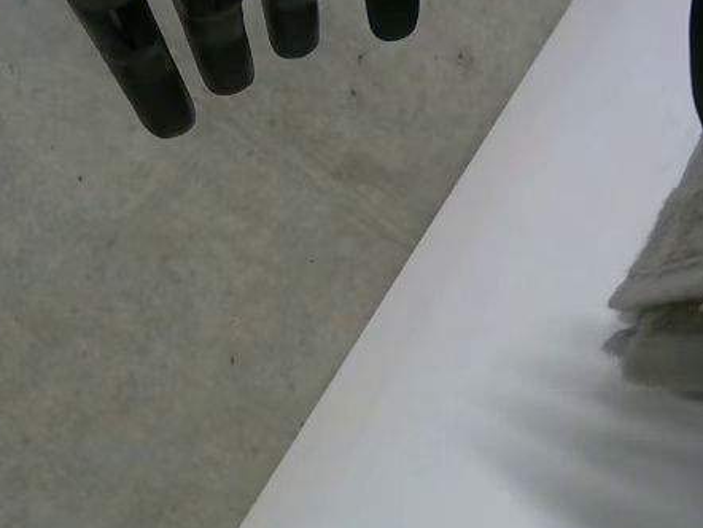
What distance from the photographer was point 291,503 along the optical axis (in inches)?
21.62

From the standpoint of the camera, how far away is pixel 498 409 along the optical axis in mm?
339

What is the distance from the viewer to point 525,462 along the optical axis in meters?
0.291

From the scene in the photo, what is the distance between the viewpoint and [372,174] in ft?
2.257

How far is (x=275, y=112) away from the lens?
66.4cm

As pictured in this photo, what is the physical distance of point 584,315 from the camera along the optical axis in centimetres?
31.8

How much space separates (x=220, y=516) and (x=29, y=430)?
0.201 meters

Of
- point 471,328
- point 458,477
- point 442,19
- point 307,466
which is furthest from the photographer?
point 442,19

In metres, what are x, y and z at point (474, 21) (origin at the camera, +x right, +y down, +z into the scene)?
(0.143, -0.281, 0.715)

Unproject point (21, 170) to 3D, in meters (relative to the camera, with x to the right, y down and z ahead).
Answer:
(-0.306, -0.087, 0.611)

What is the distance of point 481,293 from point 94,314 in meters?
0.385

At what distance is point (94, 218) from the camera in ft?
2.051

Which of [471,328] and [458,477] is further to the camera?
[471,328]

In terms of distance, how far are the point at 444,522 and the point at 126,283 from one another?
42.7 centimetres

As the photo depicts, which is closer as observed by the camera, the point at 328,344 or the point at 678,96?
the point at 678,96

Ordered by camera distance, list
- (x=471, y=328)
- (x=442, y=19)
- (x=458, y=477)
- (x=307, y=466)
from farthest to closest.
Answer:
(x=442, y=19)
(x=307, y=466)
(x=471, y=328)
(x=458, y=477)

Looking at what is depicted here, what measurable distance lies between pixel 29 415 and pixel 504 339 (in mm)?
470

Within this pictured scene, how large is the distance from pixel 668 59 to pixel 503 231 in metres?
0.167

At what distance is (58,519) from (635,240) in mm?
584

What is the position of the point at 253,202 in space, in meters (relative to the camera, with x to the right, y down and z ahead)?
(-0.100, -0.063, 0.659)

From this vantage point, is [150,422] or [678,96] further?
[150,422]

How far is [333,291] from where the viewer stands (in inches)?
26.73

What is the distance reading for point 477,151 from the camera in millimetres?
704
